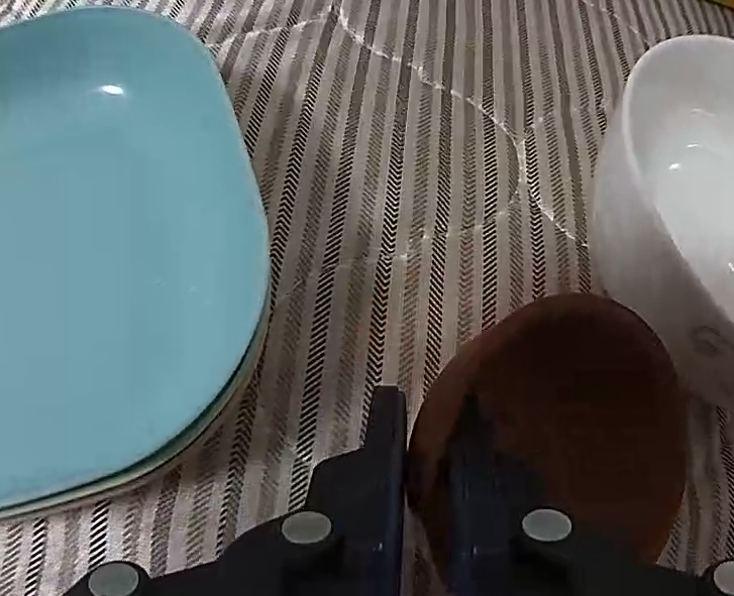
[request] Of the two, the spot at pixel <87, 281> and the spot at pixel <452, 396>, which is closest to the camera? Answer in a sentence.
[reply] Between the spot at pixel <452, 396> and the spot at pixel <87, 281>, the nearer to the camera turns out to be the spot at pixel <452, 396>.
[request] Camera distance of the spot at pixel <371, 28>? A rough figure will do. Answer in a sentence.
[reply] The camera is separated from the spot at pixel <371, 28> by 23 cm.
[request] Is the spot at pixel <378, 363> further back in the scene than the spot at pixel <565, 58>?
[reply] No.
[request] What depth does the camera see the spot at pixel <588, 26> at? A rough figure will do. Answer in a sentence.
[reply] Seen from the camera, the spot at pixel <588, 26> lies at a depth of 25 cm.
